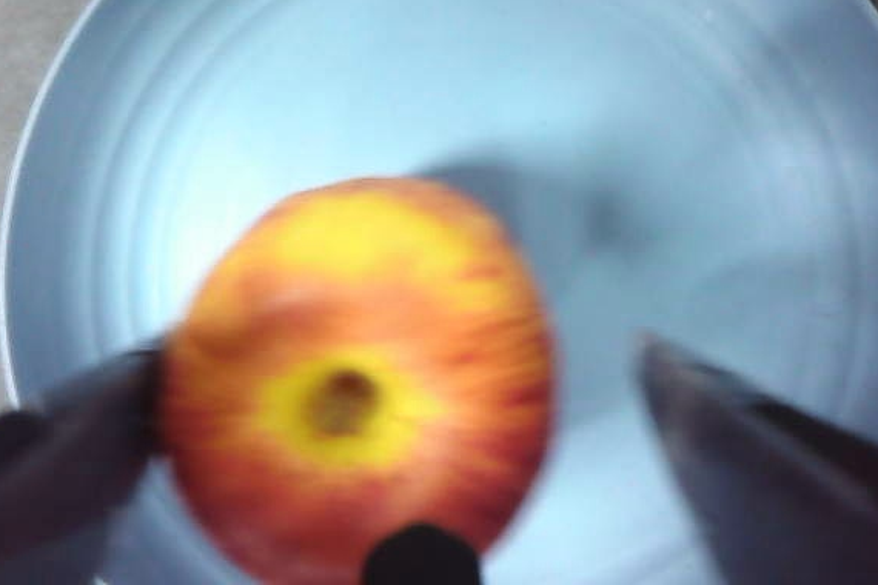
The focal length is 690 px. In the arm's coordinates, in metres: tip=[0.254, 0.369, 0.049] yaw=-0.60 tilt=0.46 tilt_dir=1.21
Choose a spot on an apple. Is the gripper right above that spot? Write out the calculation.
Apple: pixel (361, 448)
Where the gripper would land: (410, 347)
Offset right in the image ≈ -0.003 m
Offset up in the image ≈ -0.011 m
Image right, in the arm's axes = (cos(yaw), sin(yaw)) = (cos(-0.60), sin(-0.60)) = (0.825, -0.565)
Image up, in the arm's axes = (-sin(yaw), cos(yaw)) = (0.565, 0.825)
Move = offset right · image right + offset up · image up = -0.003 · (0.825, -0.565) + (-0.011) · (0.565, 0.825) = (-0.009, -0.007) m
Goal = tip + move = (0.254, 0.369) + (-0.009, -0.007) = (0.245, 0.362) m
Distance to move = √((-0.009)² + (-0.007)²) = 0.011 m
Lined up (within 0.02 m)? 0.011 < 0.02, so yes
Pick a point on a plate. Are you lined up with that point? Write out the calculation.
Plate: pixel (445, 48)
Where the gripper would land: (410, 347)
Offset right in the image ≈ 0.004 m
Offset up in the image ≈ 0.066 m
Image right, in the arm's axes = (cos(yaw), sin(yaw)) = (cos(-0.60), sin(-0.60)) = (0.825, -0.565)
Image up, in the arm's axes = (-sin(yaw), cos(yaw)) = (0.565, 0.825)
Move = offset right · image right + offset up · image up = 0.004 · (0.825, -0.565) + 0.066 · (0.565, 0.825) = (0.041, 0.052) m
Goal = tip + move = (0.254, 0.369) + (0.041, 0.052) = (0.295, 0.421) m
Distance to move = √(0.041² + 0.052²) = 0.066 m
Lined up (within 0.02 m)? 0.066 ≥ 0.02, so no
